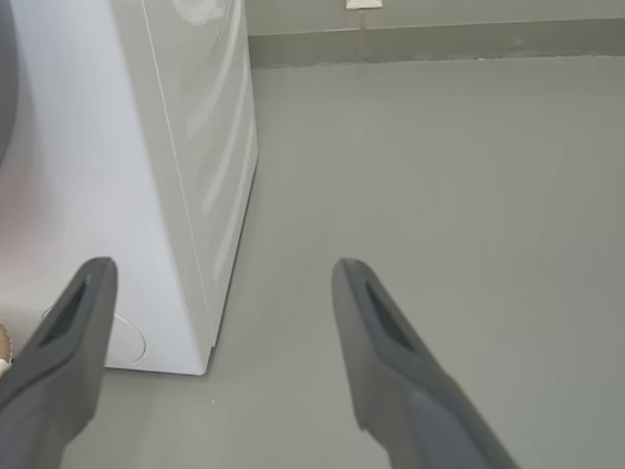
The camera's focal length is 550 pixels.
[request] quick check: pixel column 177, row 421 or pixel column 56, row 102 closer to cam?
[reply] pixel column 56, row 102
[request] does pixel column 245, row 40 exceed 40 inches in distance from the camera
Write 1 for yes and 0 for no.
[reply] 0
[request] Between pixel column 155, row 112 and pixel column 610, row 141, how far is it in inches?
[reply] approximately 27.4 inches
[request] Of pixel column 155, row 112 and pixel column 211, row 217, which has the smaller depth?
[reply] pixel column 155, row 112
[request] How far are pixel column 211, row 217 and pixel column 245, row 40 from each other in inches?
[reply] approximately 10.8 inches
[request] How distant is pixel column 177, row 421 from pixel column 493, row 148 in inches?
[reply] approximately 22.6 inches
[request] I'm checking: pixel column 610, row 141 further than 50 inches from the camera? Write 1 for yes and 0 for no.
[reply] 0
[request] Depth estimate for pixel column 493, row 148, please. [inches]
[reply] approximately 32.2 inches
